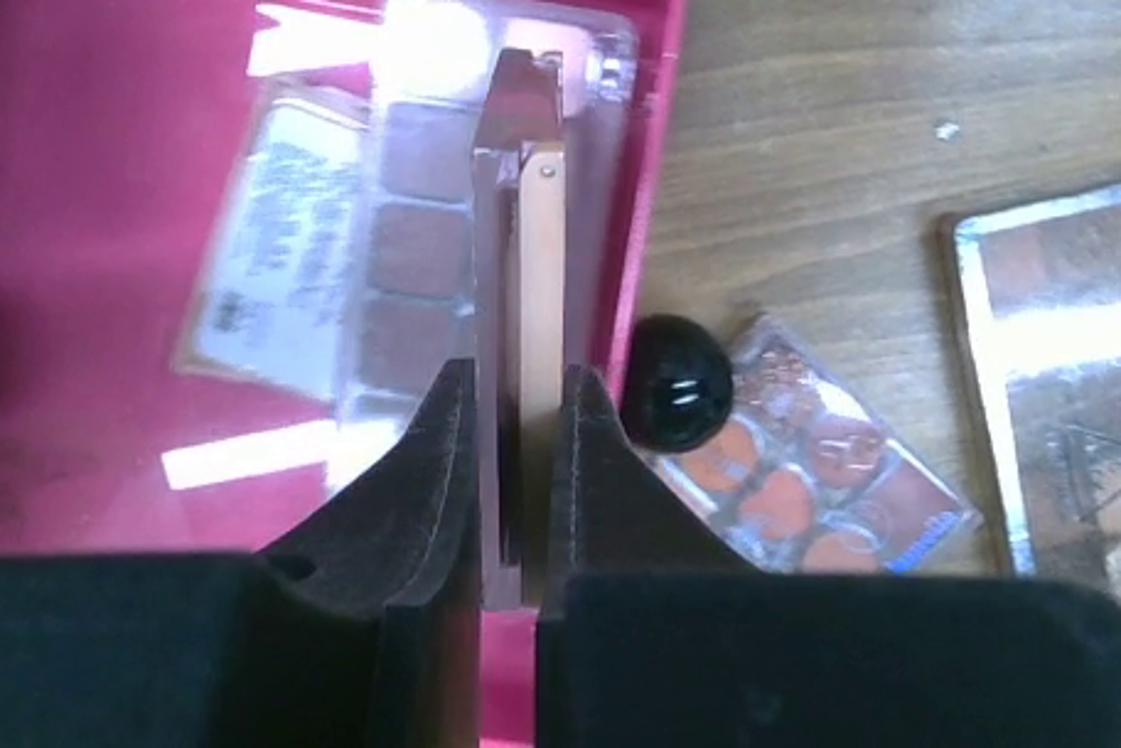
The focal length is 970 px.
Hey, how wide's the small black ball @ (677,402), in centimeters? 2.3 cm.
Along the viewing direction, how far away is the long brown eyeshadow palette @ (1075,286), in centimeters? 22.1 cm.
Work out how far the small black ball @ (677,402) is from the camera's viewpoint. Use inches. 7.9 in.
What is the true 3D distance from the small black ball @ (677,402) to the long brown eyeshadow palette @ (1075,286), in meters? 0.099 m.
